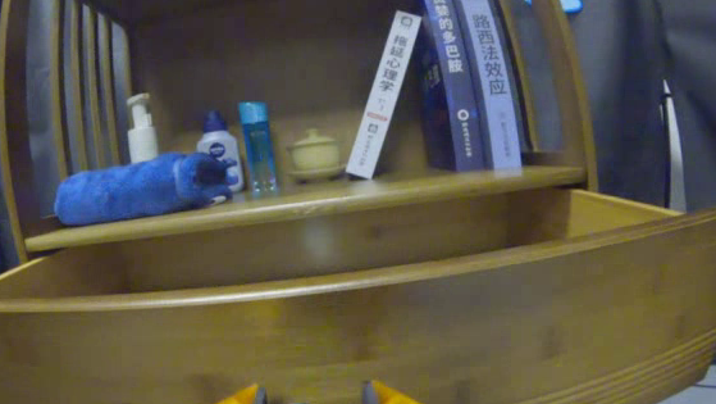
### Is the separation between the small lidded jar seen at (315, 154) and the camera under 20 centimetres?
No

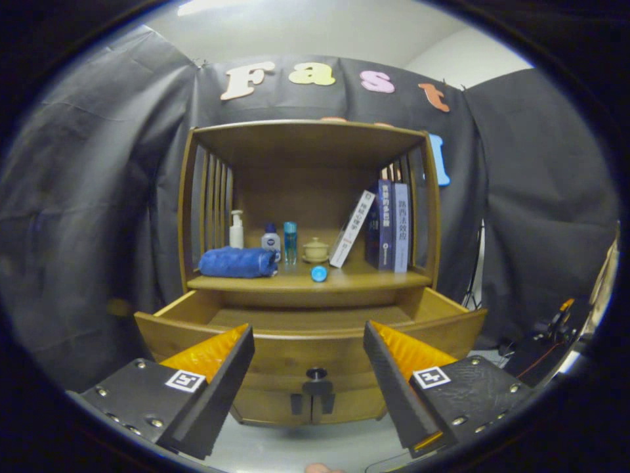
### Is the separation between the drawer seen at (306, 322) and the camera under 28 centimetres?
No

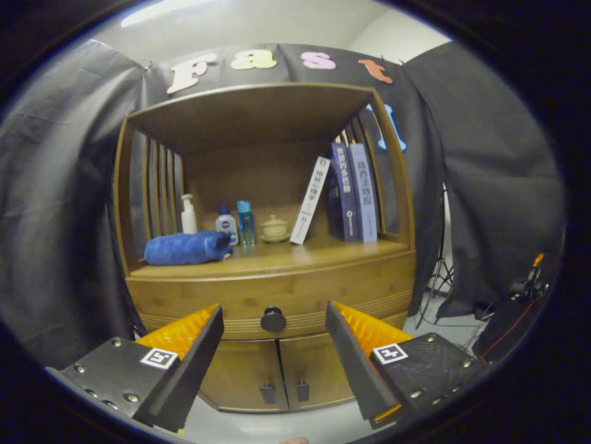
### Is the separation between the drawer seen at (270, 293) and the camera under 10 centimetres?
No

